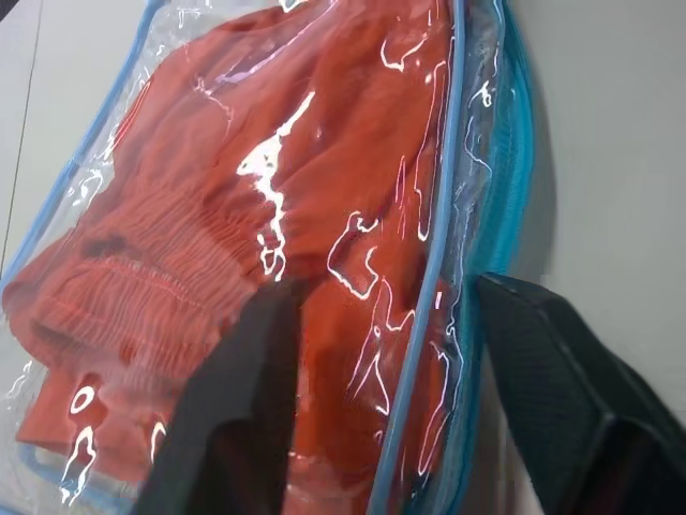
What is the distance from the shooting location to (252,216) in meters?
0.132

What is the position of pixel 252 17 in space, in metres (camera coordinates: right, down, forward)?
(-0.039, -0.104, 0.180)

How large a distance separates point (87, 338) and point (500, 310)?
0.409 feet

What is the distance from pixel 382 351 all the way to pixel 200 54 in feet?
0.523

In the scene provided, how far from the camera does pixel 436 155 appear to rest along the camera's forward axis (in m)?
0.114

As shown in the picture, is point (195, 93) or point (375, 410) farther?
point (195, 93)

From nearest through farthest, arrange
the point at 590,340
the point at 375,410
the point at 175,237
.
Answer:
1. the point at 590,340
2. the point at 375,410
3. the point at 175,237

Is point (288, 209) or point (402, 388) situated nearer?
point (402, 388)

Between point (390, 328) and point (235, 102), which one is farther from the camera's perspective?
point (235, 102)

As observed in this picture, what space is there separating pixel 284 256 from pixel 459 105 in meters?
0.065

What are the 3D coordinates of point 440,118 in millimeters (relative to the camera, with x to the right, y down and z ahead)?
(27, -39, 118)

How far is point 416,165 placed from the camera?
4.53 inches

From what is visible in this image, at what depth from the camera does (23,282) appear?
160mm

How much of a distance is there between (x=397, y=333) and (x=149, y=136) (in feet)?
0.468

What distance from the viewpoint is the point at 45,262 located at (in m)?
0.163

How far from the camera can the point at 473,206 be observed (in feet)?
0.357

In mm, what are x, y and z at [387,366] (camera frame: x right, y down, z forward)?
(10, 24, 96)

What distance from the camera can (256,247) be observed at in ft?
0.415

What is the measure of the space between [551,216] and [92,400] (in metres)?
0.148

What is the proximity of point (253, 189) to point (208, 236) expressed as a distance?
0.021m

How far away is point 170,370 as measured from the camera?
120 millimetres

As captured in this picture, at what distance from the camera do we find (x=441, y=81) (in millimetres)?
122

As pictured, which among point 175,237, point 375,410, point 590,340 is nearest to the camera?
point 590,340
